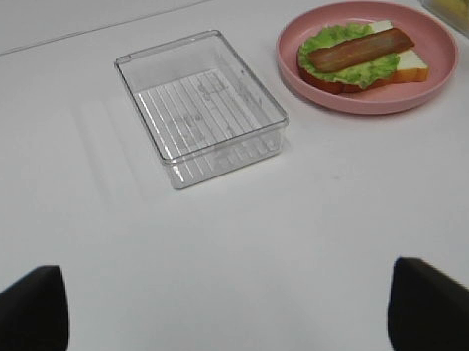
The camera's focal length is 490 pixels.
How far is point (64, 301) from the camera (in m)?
0.119
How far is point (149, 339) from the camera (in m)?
0.387
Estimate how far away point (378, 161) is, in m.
0.500
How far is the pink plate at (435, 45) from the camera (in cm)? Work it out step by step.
Physical span ≈ 20.4 cm
Opposite edges: (278, 58), (457, 58)
Span in the image = 457 − 278 = 179 px
Distance from the camera = focal length × physical span / span in the image = 490 × 20.4 / 179 = 55.8 cm
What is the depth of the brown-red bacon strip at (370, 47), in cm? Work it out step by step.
Physical span ≈ 12.5 cm
Opposite edges: (312, 64), (409, 37)
Span in the image = √((409 − 312)² + (64 − 37)²) = 101 px
Distance from the camera = focal length × physical span / span in the image = 490 × 12.5 / 101 = 60.6 cm
